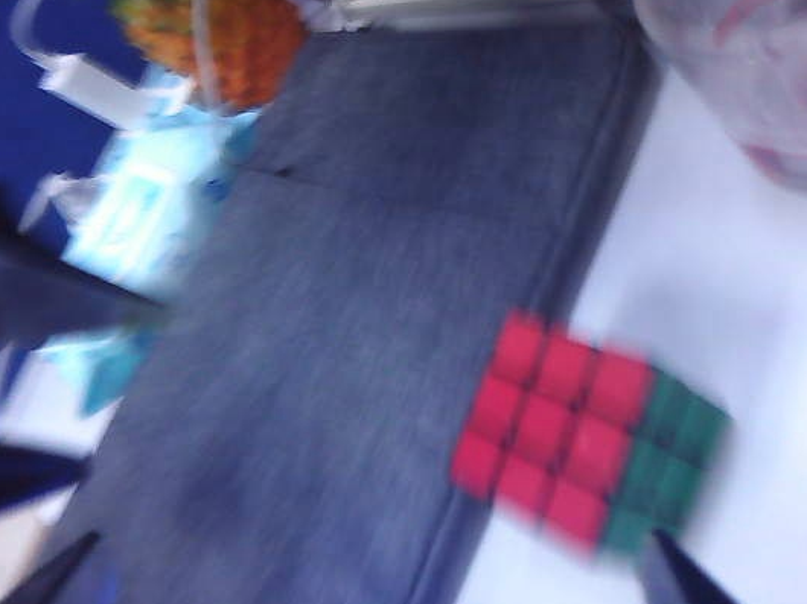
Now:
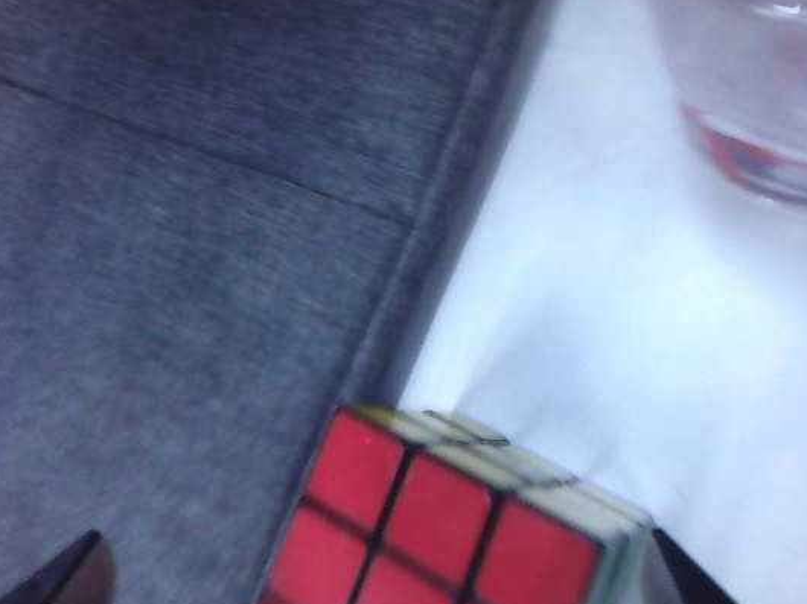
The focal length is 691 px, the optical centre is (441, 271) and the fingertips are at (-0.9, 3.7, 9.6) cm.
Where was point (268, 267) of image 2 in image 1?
[469, 269]
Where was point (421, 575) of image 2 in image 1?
[552, 401]
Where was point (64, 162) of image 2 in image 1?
[344, 224]
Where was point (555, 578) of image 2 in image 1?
[630, 392]
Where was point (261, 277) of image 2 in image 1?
[464, 276]
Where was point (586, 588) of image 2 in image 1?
[650, 395]
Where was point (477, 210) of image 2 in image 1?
[609, 226]
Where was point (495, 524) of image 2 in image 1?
[596, 368]
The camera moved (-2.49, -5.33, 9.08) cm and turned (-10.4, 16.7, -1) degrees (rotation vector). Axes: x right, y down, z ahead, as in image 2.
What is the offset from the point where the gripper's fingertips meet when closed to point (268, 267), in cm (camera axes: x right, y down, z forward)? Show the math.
Same point in image 1: (469, 269)
Lens distortion: small
Corrected for the turn = (469, 269) rotated by (10.4, -16.7, 1) degrees = (263, 138)
Parallax in y = 138 - 267 = -129 px
Pixels from centre = 138 - 271 = -133 px
Depth = (focal length * move down - pixels from centre * move ahead) / parallax = (691 * (-5.33) - (-133) * 9.08) / (-129) = (-3683.03 - (-1207.64)) / (-129) = -2475.39 / (-129) = 19.2 cm
Right of the camera = (x - centre x) * depth / focal length = (268 - 441) * 19.2 / 691 = -4.8 cm
Down from the camera = (y - centre y) * depth / focal length = (267 - 271) * 19.2 / 691 = -0.1 cm
Offset = (right, down, depth) - fingertips = (-4.8, -0.1, 19.2) - (-0.9, 3.7, 9.6) = (-3.9, -3.8, 9.6) cm
Would the fingertips close on that exact spot? no
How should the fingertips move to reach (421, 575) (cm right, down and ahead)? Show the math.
Same point in image 1: (552, 401)
Lens distortion: small
Corrected for the turn = (552, 401) rotated by (10.4, -16.7, 1) degrees = (347, 273)
Parallax in y = 273 - 575 = -302 px
Pixels from centre = 273 - 271 = 2 px
Depth = (focal length * move down - pixels from centre * move ahead) / parallax = (691 * (-5.33) - 2 * 9.08) / (-302) = (-3683.03 - 18.16) / (-302) = -3701.19 / (-302) = 12.3 cm
Right of the camera = (x - centre x) * depth / focal length = (421 - 441) * 12.3 / 691 = -0.4 cm
Down from the camera = (y - centre y) * depth / focal length = (575 - 271) * 12.3 / 691 = 5.4 cm
Offset = (right, down, depth) - fingertips = (-0.4, 5.4, 12.3) - (-0.9, 3.7, 9.6) = (0.5, 1.7, 2.7) cm
Would the fingertips close on that exact spot? no
